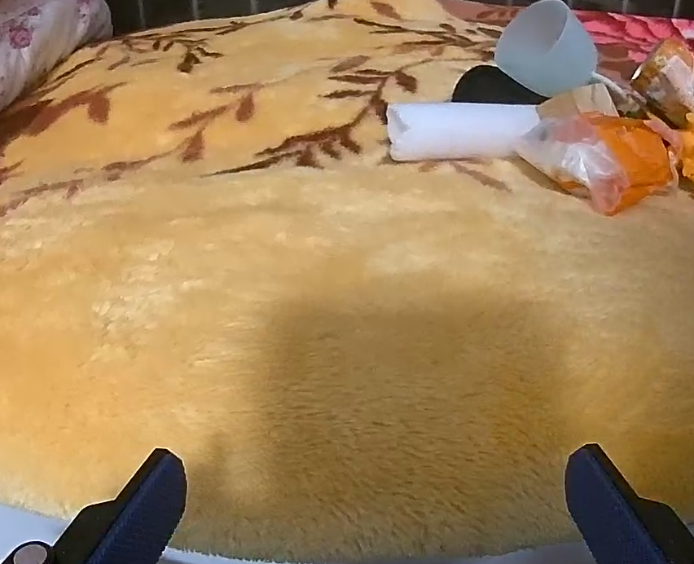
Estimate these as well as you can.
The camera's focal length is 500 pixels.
Q: whats closer to the camera the surface at 540,265 or the surface at 384,456
A: surface at 384,456
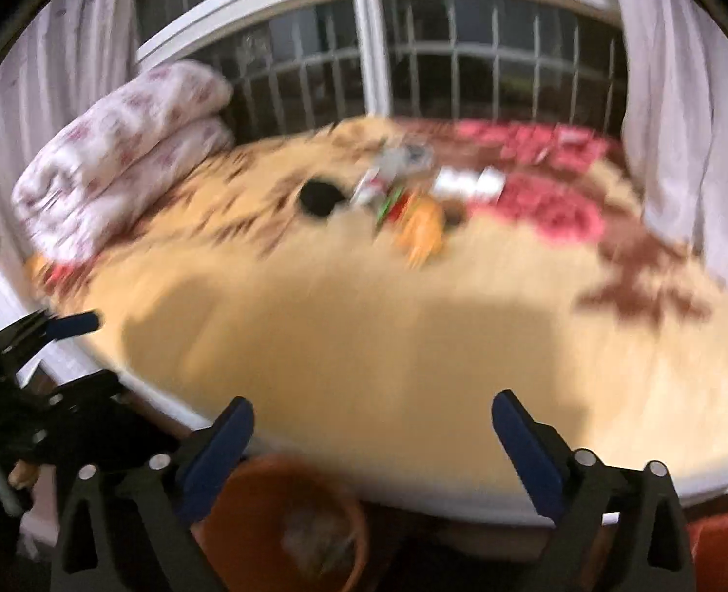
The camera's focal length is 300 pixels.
Q: whats closer to the camera the surface at 281,189 or the surface at 552,329
A: surface at 552,329
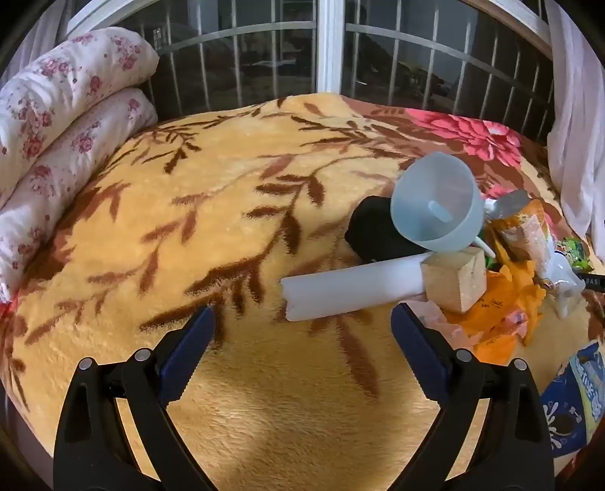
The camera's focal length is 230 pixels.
Q: whats closer to the camera the surface at 357,371 or the surface at 343,317
A: surface at 357,371
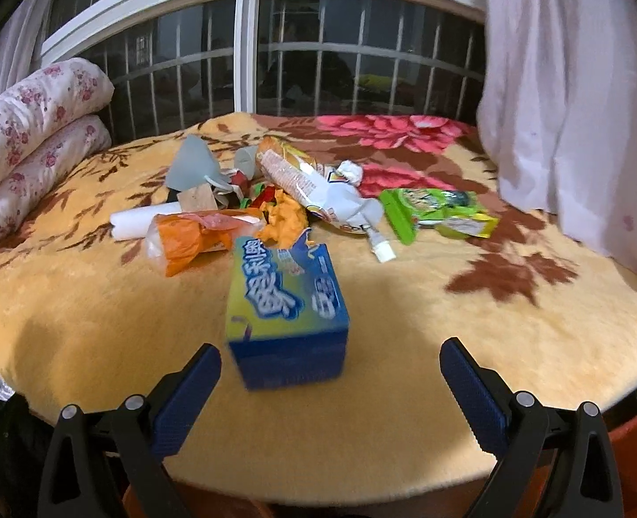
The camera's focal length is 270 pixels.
Q: whats closer to the camera the surface at 562,268 or the surface at 229,307
A: surface at 229,307
